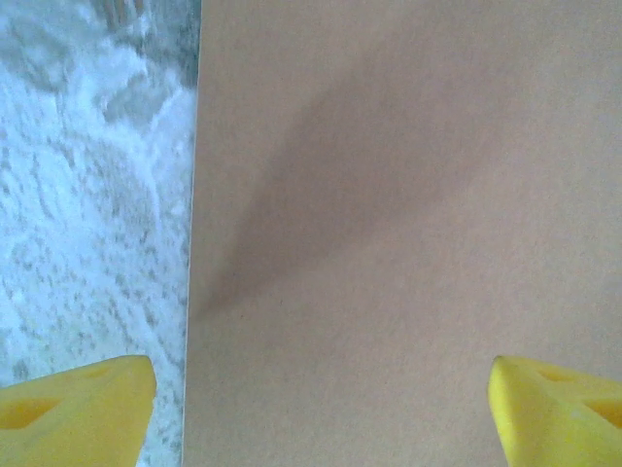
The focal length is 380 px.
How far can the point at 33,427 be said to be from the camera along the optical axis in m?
0.060

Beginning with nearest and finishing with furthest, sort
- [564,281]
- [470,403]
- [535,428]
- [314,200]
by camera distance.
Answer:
[535,428] → [314,200] → [470,403] → [564,281]

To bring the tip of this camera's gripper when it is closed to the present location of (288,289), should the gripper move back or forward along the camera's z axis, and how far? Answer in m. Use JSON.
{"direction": "forward", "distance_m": 0.032}

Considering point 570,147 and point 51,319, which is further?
point 570,147

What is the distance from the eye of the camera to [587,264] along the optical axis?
0.187m

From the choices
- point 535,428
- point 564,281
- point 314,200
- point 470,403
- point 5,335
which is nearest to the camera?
point 535,428

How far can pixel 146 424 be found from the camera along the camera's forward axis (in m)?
0.091

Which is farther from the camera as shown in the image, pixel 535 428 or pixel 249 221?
pixel 249 221

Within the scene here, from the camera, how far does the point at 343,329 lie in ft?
0.432

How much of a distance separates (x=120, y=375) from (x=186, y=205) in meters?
0.051

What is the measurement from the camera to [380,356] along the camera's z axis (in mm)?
137

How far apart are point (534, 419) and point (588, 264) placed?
147mm

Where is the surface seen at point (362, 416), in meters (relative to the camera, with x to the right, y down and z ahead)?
(0.016, 0.064, 0.133)

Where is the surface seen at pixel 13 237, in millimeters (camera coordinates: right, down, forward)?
(-78, 1, 97)

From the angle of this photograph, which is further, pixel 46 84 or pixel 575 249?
pixel 575 249

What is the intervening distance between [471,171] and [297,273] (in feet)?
0.287

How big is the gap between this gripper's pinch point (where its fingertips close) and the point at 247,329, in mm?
35

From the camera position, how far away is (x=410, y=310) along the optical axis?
143 millimetres

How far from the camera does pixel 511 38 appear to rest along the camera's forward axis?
17.2 cm

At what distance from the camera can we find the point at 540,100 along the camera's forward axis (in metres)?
0.178

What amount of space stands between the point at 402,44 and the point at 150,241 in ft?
0.388

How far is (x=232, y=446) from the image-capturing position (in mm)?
116

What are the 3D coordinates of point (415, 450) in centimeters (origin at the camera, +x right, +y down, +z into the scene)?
(3.7, 8.1, 14.2)

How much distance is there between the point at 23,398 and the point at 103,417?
0.015m

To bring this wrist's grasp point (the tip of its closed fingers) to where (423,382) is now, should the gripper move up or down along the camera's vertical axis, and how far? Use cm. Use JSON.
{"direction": "down", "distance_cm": 2.1}

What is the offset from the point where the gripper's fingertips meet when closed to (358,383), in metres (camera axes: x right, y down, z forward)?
(0.013, 0.017, 0.040)

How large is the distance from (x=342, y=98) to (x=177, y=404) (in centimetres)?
11.3
